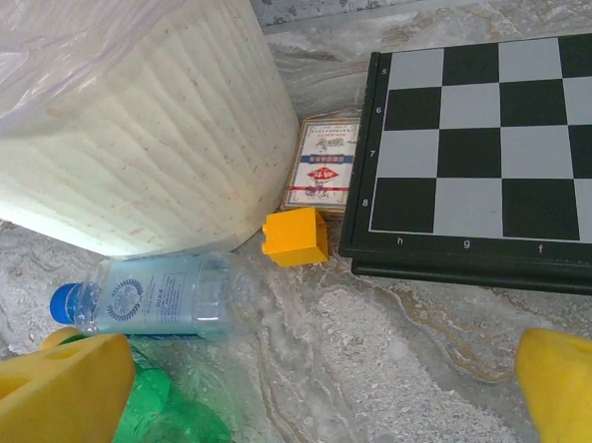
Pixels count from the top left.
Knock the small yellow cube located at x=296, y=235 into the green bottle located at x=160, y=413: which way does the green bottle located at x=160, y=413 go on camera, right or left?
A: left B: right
A

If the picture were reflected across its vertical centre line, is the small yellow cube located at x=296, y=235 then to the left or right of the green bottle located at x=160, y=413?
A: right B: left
B

